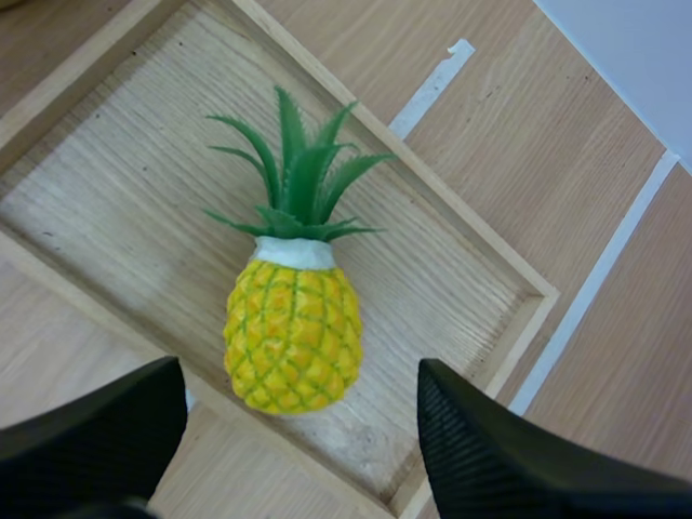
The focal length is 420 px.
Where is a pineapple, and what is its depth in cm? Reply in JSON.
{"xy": [294, 329], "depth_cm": 15.8}
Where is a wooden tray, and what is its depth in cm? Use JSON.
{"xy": [104, 199], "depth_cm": 19.3}
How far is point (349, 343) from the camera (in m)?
0.171
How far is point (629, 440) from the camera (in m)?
0.280
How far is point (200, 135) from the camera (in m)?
0.205
